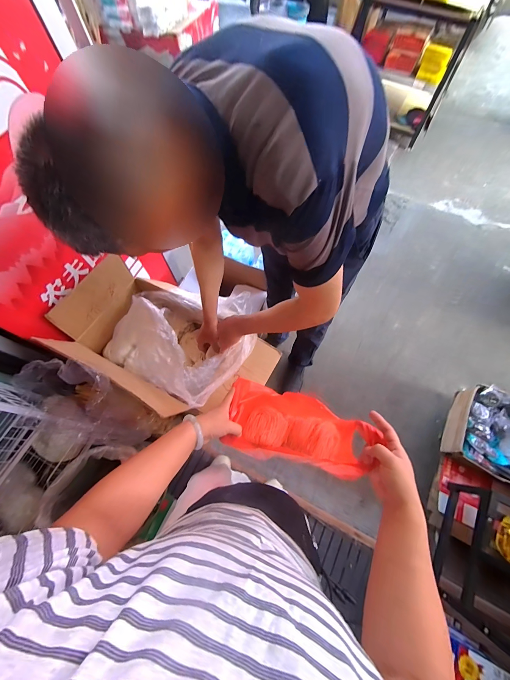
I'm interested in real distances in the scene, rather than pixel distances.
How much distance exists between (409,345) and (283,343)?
2.203ft

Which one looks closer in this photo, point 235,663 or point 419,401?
point 235,663

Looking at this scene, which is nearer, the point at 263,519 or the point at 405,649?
the point at 405,649

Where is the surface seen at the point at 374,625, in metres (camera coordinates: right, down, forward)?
(0.149, 0.354, 0.343)

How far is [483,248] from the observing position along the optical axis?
1.85m

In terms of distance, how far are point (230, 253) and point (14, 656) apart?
130.9 cm

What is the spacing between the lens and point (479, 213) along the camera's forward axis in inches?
80.85

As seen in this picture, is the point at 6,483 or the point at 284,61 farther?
the point at 6,483

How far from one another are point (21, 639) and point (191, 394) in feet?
2.15

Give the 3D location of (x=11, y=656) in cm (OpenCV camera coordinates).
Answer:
(-13.3, 17.4, 15.2)

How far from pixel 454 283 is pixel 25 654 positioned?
216.1 cm

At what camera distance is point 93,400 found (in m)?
0.66

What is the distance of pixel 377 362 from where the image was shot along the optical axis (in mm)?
1487

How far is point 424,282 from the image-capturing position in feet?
5.65

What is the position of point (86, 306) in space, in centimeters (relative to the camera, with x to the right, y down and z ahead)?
(-55.4, -10.9, 91.3)

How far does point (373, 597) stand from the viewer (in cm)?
36.4

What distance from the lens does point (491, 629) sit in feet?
2.54

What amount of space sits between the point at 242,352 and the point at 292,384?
667 millimetres

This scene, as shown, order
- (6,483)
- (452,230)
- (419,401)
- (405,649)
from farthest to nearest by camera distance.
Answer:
(452,230)
(419,401)
(6,483)
(405,649)

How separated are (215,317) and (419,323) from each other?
1.23m

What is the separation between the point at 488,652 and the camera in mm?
791

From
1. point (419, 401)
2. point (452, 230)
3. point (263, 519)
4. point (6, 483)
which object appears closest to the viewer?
point (263, 519)

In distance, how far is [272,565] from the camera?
10.93 inches
